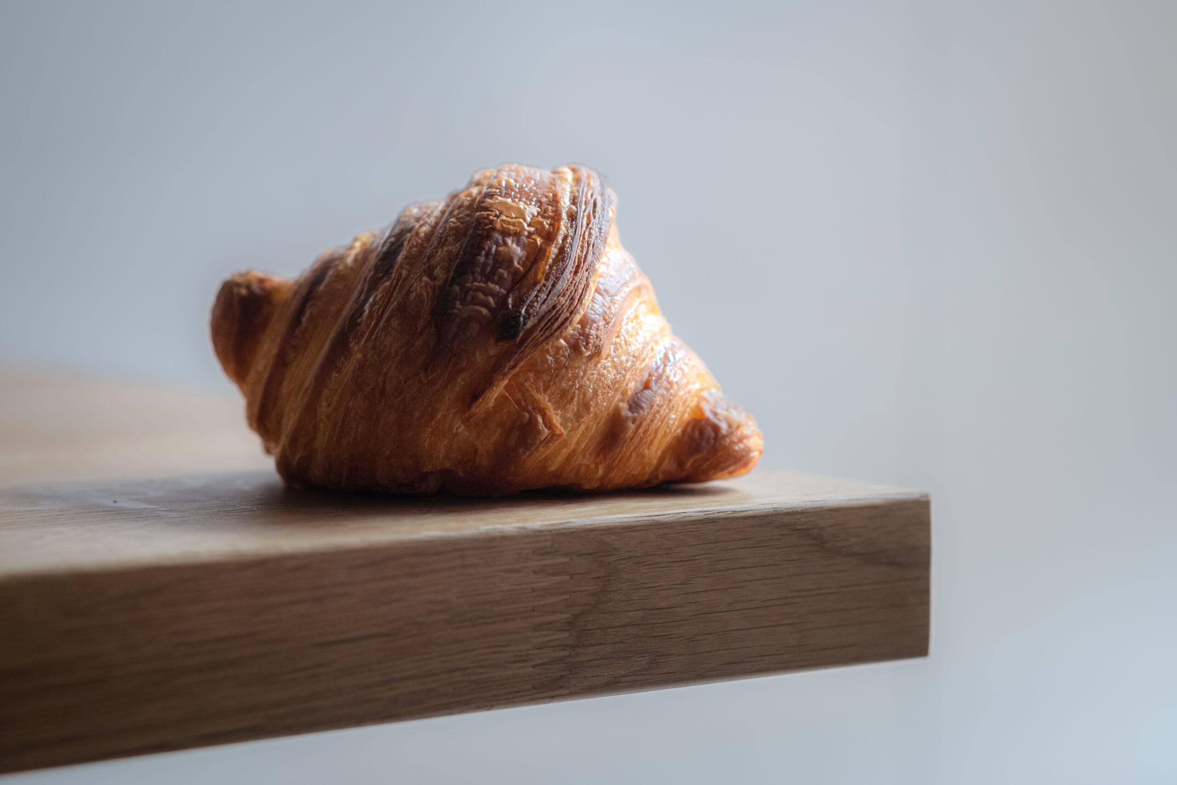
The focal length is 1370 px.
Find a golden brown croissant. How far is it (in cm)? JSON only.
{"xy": [480, 354], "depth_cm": 31.3}
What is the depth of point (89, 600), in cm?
25.6
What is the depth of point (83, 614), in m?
0.26
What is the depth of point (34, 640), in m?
0.25
